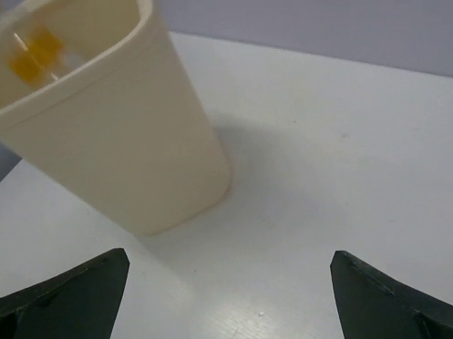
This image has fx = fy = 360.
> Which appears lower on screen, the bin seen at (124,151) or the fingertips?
The fingertips
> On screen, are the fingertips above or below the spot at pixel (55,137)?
Below
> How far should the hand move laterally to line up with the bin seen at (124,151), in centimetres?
Left by 11.7 cm
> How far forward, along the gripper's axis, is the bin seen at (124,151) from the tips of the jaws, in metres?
Roughly 0.205 m
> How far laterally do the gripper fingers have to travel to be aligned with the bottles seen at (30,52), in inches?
Left by 9.8 in
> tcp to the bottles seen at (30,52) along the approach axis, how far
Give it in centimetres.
Roughly 33.6 cm
